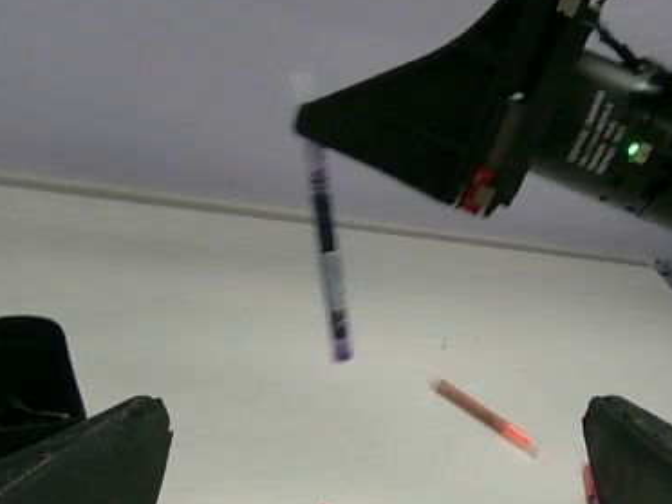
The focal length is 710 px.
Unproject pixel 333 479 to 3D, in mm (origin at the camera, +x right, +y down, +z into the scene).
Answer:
(-2, 178, 541)

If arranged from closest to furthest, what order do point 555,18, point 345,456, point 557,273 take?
point 555,18
point 345,456
point 557,273

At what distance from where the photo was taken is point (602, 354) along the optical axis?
0.800 m

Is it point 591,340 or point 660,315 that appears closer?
point 591,340

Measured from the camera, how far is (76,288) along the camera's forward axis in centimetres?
62.6

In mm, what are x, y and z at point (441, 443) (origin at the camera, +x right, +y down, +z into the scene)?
(93, 169, 607)

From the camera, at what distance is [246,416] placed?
0.567 m

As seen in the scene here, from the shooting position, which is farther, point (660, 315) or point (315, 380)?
point (660, 315)

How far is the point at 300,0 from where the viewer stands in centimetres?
70.9

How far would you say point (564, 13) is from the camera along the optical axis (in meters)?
0.265

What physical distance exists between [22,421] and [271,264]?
344 millimetres

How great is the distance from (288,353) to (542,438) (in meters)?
0.256

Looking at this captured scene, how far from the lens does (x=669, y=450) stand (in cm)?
10.1

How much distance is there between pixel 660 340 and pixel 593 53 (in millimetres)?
689

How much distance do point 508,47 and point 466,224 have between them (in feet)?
2.145

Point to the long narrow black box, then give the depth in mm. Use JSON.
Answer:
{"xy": [24, 365], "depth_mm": 451}

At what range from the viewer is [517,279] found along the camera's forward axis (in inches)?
34.41

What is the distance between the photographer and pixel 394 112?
1.010 ft
